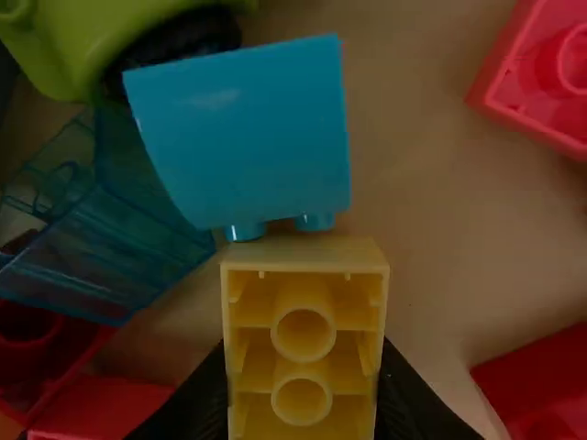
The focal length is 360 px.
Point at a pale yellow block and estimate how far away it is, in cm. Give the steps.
Pixel: (304, 298)
Opposite edges: (224, 337), (382, 337)
Span in the image = 382 - 224 = 158 px
Real span ~ 3.2 cm
Depth = focal length * real span / span in the image = 360 * 3.2 / 158 = 7.3 cm
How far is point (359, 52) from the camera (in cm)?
7.9
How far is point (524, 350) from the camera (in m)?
0.094
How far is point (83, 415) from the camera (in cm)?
8.3
